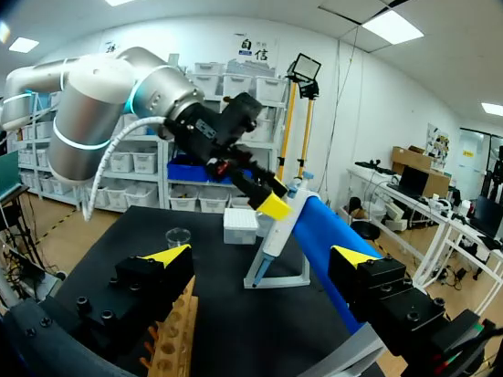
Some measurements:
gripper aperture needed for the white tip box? Looks like 10.6 cm.
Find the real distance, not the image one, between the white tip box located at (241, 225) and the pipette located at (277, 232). It comes to 30.3 cm.
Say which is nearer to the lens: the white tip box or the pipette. The pipette, it seems.
